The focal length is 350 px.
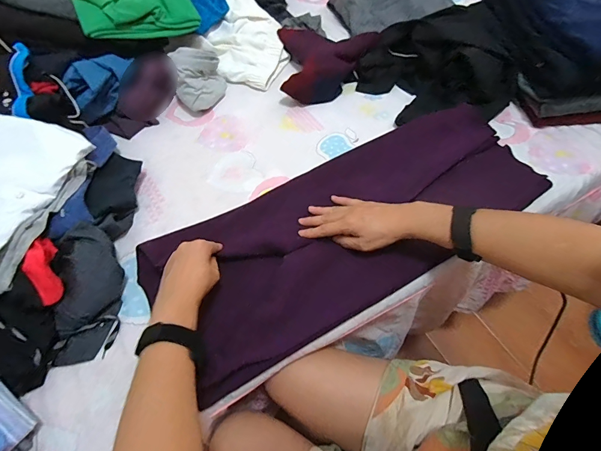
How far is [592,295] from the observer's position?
0.36 metres

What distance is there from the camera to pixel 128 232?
0.60 m

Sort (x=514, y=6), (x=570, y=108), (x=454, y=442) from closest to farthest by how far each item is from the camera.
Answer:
(x=454, y=442) → (x=570, y=108) → (x=514, y=6)

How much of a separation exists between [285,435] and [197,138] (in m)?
0.55

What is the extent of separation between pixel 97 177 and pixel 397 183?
512 mm

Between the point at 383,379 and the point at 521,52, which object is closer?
the point at 383,379

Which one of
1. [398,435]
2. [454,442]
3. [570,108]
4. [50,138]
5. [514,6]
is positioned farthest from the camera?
[514,6]

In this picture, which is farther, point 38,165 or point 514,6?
point 514,6

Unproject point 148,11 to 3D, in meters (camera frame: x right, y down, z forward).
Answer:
(-0.310, -0.434, 0.704)

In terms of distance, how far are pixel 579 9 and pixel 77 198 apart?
0.89m

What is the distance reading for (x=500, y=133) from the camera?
65.4cm

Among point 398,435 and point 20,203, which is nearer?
point 398,435

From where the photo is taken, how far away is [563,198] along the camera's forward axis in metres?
0.58

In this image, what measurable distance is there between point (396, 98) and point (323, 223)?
0.36 m

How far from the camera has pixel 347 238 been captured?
512mm

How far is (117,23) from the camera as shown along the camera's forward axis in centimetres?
67.8

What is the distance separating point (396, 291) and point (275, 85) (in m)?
0.51

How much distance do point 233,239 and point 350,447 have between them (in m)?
0.34

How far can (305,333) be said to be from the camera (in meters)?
0.48

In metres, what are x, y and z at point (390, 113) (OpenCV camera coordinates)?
(0.180, -0.223, 0.694)

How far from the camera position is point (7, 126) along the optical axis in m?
0.56

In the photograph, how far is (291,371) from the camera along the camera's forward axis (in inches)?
18.96

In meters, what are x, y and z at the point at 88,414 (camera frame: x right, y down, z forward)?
(-0.274, 0.244, 0.447)
